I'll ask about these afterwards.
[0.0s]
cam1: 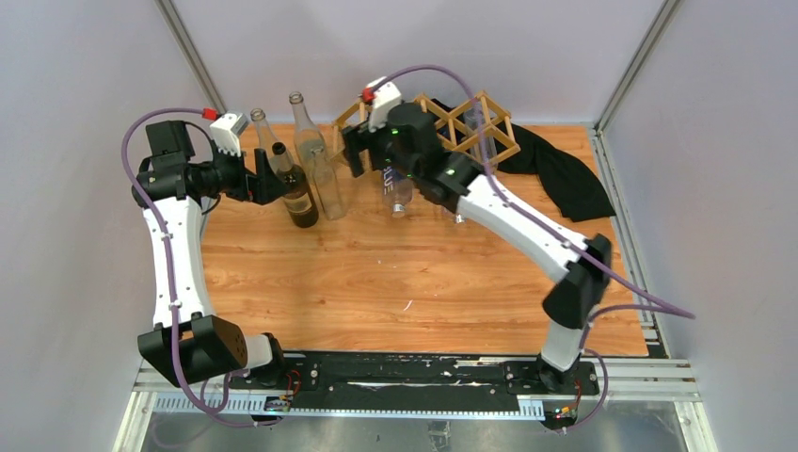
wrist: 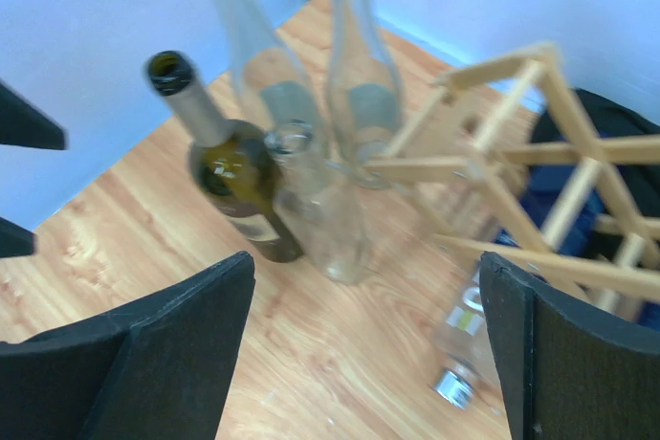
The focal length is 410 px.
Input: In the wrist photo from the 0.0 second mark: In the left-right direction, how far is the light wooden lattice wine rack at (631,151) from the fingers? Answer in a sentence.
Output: Centering the tool tip on the light wooden lattice wine rack at (631,151) calls for a sideways translation of 8 in to the right.
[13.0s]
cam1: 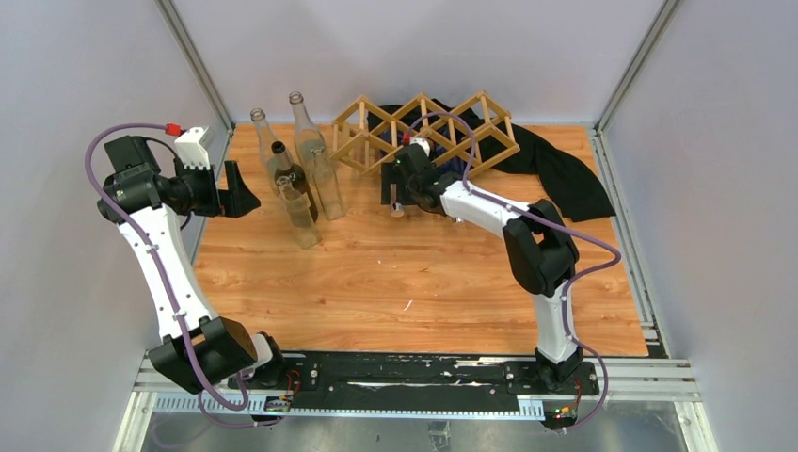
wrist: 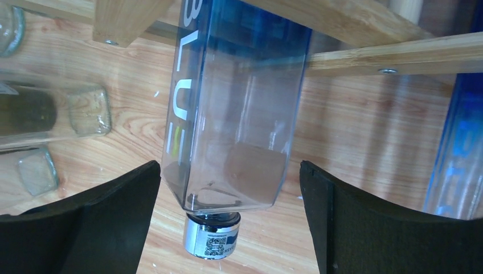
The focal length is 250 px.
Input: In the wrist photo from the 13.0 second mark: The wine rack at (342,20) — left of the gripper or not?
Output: No
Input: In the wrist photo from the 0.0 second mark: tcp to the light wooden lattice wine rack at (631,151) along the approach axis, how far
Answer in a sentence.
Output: Measured along the approach axis, the fingertips are short of the light wooden lattice wine rack at (631,151) by 6 in.
